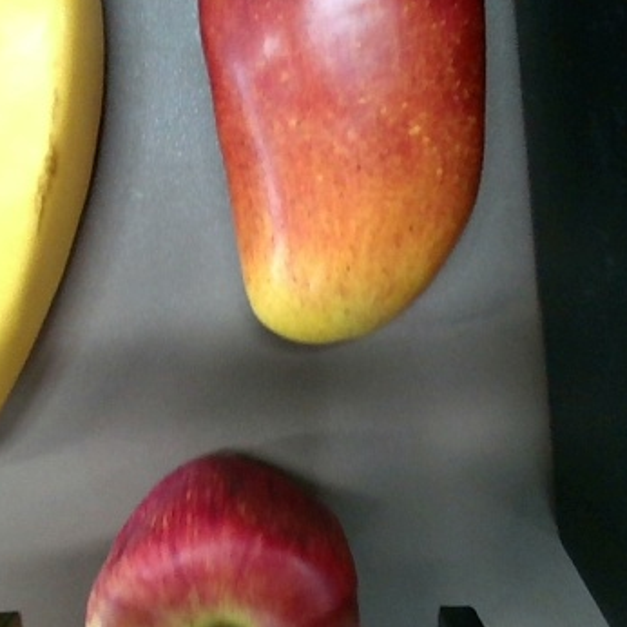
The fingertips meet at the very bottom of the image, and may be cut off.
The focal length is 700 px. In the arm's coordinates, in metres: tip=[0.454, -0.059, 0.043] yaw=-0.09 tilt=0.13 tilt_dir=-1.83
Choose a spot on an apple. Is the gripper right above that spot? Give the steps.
Apple: at (223, 600)
Spot straight below the gripper: (235, 624)
Error right in the picture: about -0.002 m
Error up in the picture: about 0.009 m
Picture right, in the arm's axes = (cos(yaw), sin(yaw)) = (cos(-0.09), sin(-0.09)) = (0.996, -0.090)
Picture up, in the arm's axes = (-sin(yaw), cos(yaw)) = (0.090, 0.996)
Move = error right * picture right + error up * picture up = -0.002 * (0.996, -0.090) + 0.009 * (0.090, 0.996) = (-0.001, 0.009) m
Goal = tip + move = (0.454, -0.059) + (-0.001, 0.009) = (0.453, -0.050) m
Length of the move = sqrt((-0.001)^2 + 0.009^2) = 0.009 m
Lined up (within 0.02 m)? 0.009 < 0.02, so yes
